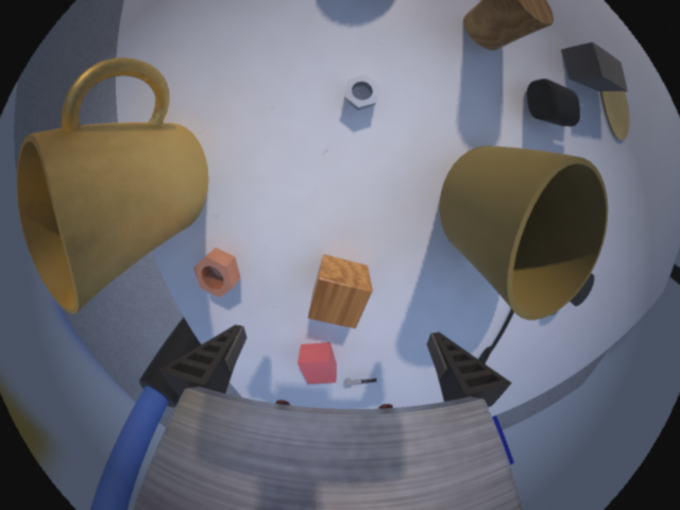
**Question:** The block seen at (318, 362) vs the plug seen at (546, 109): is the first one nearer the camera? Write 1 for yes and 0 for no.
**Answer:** 0

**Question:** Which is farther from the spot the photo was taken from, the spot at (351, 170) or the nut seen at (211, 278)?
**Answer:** nut seen at (211, 278)

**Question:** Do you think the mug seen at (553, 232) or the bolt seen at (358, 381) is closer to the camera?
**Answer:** mug

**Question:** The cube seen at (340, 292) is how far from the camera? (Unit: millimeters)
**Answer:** 138

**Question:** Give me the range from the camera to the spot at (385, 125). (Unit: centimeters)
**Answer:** 12.5

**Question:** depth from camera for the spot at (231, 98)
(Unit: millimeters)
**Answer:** 115

